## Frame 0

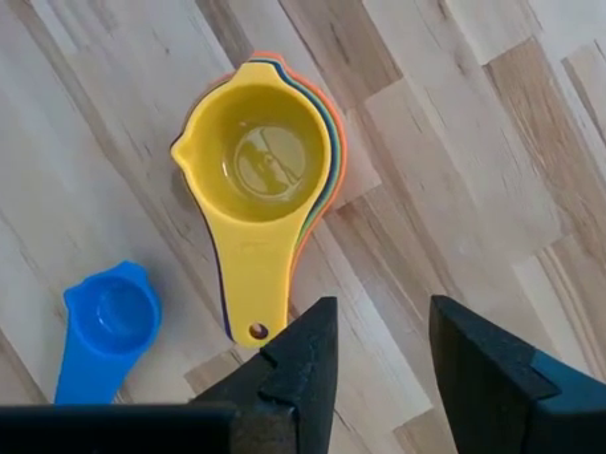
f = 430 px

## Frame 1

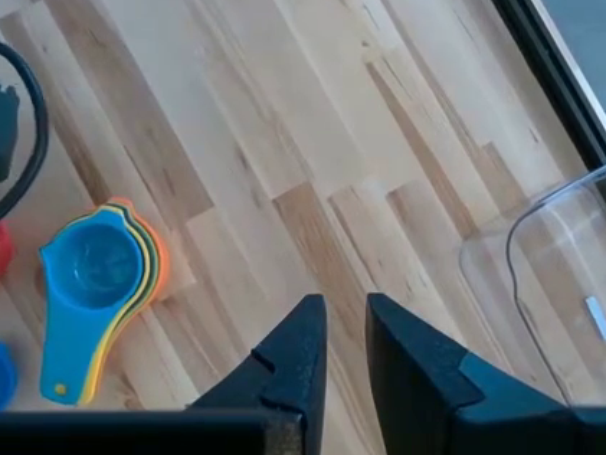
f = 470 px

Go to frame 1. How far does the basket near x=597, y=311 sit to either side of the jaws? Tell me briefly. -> 26.0 cm right to line up with the basket near x=597, y=311.
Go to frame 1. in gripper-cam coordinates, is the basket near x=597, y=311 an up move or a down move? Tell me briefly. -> Down, as the camera sees it.
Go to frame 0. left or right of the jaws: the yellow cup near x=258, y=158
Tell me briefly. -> The answer is left.
